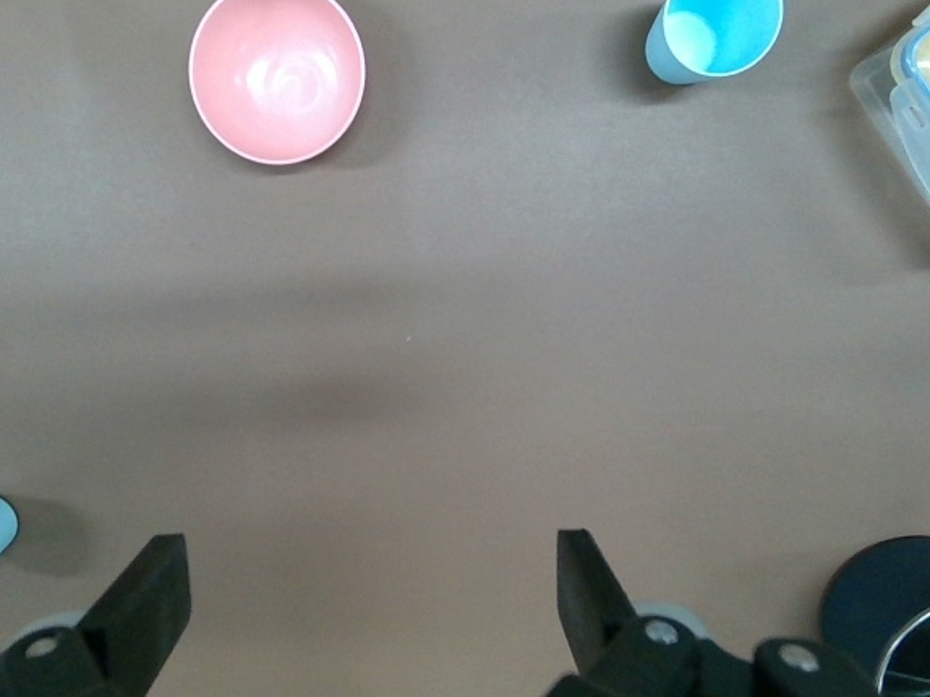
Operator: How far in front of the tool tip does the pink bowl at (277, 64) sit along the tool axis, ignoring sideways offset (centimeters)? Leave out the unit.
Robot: 35.7
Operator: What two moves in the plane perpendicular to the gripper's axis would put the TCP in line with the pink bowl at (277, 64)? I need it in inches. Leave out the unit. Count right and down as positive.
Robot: [-3.8, -8.4]
